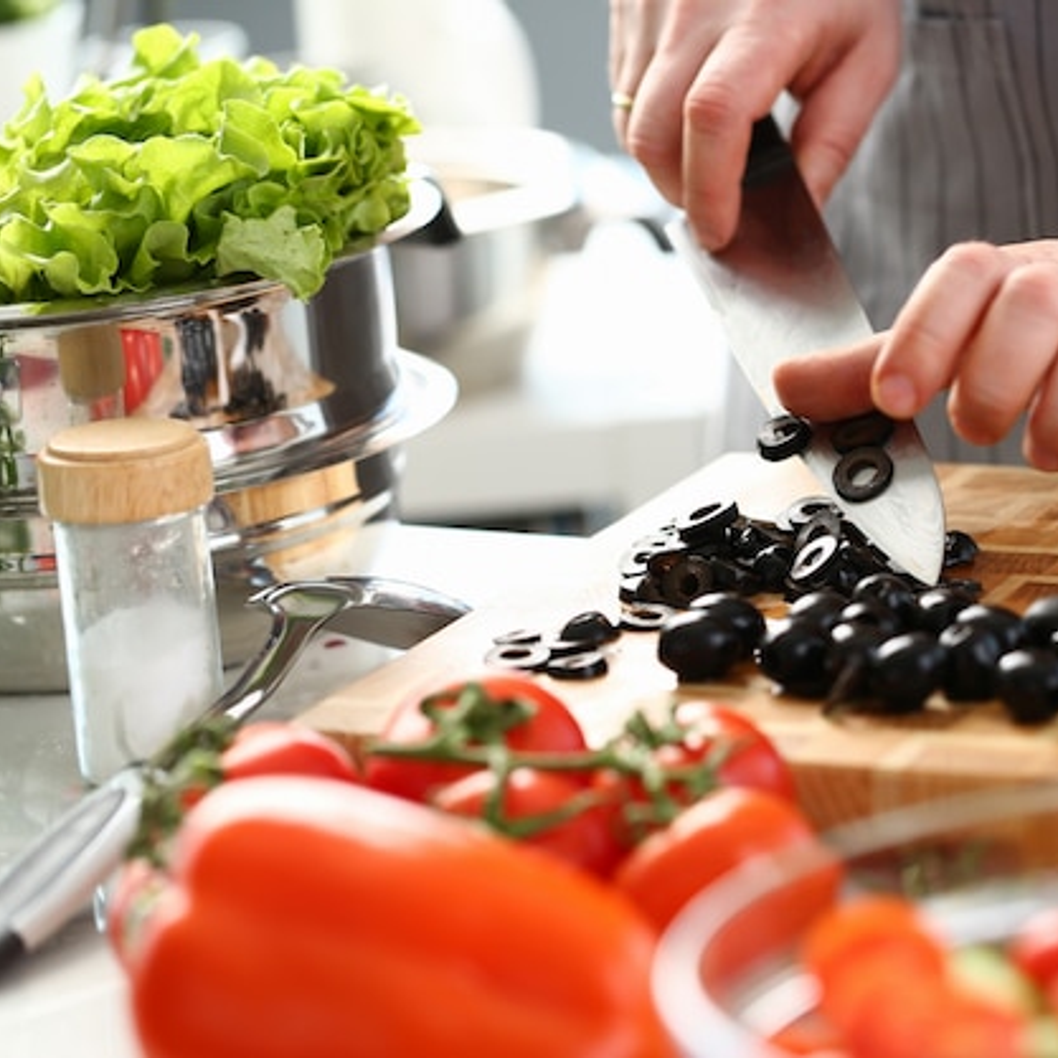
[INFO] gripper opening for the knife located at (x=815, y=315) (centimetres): 4.6
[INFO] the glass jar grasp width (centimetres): 4.5
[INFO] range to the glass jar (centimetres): 104.5
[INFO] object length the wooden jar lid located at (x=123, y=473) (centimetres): 5.0
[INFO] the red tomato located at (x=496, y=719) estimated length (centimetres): 5.1
